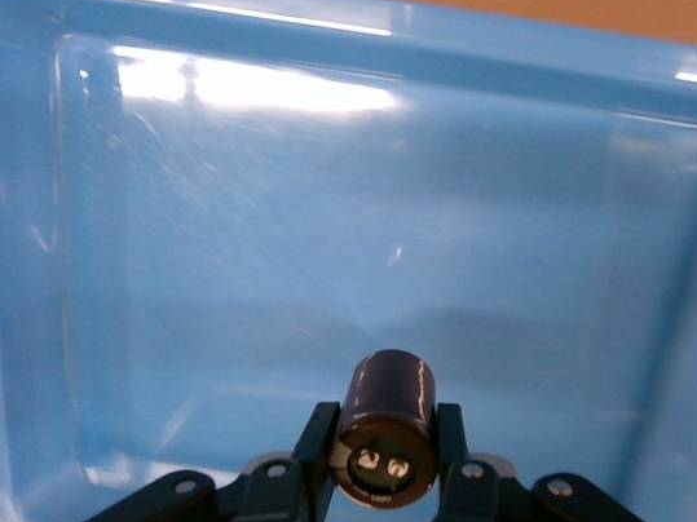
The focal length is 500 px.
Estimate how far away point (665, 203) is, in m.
0.214
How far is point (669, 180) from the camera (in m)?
0.211
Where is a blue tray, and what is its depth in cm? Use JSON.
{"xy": [268, 184], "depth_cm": 21.4}
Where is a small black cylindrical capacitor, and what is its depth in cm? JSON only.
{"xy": [383, 456], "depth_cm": 13.5}
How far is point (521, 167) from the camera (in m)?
0.211
